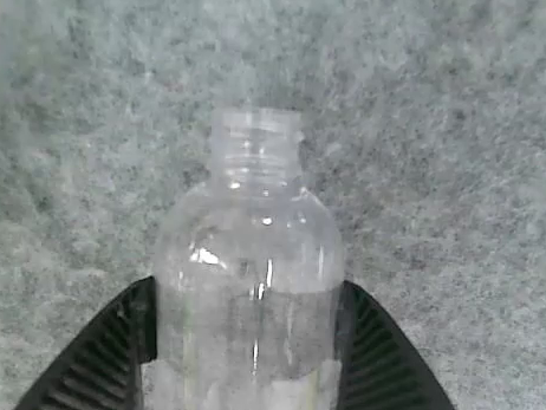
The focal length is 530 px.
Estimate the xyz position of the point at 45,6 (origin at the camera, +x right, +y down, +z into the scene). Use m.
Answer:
(-0.060, -0.053, 0.143)

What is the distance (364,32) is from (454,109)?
3.4cm

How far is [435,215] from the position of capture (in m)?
0.161

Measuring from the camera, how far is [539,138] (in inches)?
6.24

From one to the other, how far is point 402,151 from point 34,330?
0.122m

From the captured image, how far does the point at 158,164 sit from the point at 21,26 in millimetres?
51

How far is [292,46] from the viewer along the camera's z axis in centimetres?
15.0

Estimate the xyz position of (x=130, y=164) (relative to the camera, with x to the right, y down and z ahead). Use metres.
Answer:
(-0.041, -0.012, 0.154)

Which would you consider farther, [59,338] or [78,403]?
[59,338]

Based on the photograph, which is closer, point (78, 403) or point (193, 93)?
point (78, 403)

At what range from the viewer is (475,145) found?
0.518ft

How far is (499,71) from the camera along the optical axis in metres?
0.154

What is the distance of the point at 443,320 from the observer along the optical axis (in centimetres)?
16.9

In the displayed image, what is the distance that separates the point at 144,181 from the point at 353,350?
0.080 m

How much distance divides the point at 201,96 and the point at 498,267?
0.104 meters

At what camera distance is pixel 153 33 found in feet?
0.483

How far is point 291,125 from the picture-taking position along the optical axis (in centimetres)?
15.3

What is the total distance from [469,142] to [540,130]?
2.1 cm

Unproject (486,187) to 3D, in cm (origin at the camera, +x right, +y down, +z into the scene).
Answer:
(6.4, -0.5, 16.0)

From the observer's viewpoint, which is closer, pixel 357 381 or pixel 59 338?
pixel 357 381

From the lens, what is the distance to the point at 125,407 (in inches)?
3.62
